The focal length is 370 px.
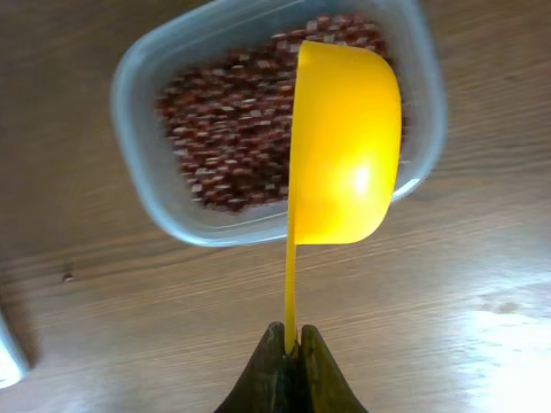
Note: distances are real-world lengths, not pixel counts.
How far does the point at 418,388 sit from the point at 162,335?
0.202m

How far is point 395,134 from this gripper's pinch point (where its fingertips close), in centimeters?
6.0

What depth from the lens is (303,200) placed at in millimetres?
96

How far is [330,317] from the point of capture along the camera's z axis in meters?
0.275

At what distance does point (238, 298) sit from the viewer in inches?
11.26

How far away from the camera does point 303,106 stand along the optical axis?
9.3cm

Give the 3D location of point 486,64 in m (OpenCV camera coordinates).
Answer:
(0.136, -0.091, 0.230)

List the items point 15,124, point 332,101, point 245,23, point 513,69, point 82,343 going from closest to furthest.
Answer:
point 332,101
point 245,23
point 513,69
point 15,124
point 82,343

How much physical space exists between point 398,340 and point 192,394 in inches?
6.76

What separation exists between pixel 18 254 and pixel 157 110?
0.198 m

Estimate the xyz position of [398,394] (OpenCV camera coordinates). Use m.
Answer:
(0.093, 0.142, 0.275)

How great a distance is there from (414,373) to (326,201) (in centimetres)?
23.2

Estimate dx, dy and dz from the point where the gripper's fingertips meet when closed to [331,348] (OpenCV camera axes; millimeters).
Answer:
(37, 72, 184)

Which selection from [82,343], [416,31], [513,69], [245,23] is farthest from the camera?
[82,343]

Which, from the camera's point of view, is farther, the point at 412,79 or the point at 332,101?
the point at 412,79

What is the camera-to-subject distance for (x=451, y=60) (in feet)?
0.766

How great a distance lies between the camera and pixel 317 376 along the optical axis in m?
0.065

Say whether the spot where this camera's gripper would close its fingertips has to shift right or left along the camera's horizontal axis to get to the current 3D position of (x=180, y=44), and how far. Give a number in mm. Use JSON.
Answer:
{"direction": "left", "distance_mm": 53}

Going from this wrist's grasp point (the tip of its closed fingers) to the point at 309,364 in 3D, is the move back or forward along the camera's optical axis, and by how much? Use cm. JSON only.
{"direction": "back", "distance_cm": 2.5}

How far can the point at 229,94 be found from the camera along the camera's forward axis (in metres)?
0.218

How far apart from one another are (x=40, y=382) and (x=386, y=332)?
0.297 meters

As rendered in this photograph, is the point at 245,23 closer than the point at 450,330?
Yes

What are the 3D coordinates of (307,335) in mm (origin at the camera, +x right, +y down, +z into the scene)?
(7, 29, 83)

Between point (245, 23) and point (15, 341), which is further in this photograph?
point (15, 341)

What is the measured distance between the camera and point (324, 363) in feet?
0.229

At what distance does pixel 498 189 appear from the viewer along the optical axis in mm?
240

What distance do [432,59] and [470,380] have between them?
0.229 m
